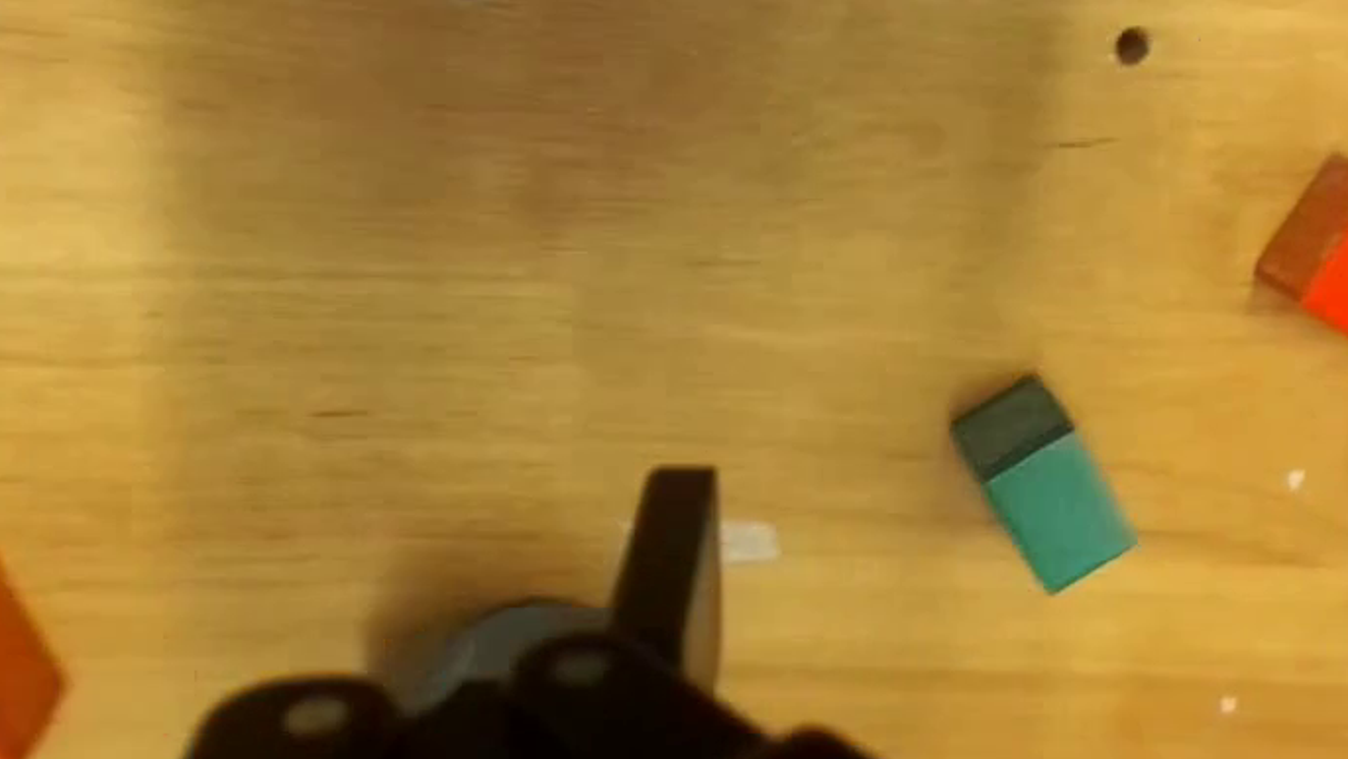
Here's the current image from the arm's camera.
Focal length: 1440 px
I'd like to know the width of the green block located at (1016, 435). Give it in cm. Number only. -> 2.7
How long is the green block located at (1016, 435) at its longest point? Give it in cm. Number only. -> 5.2
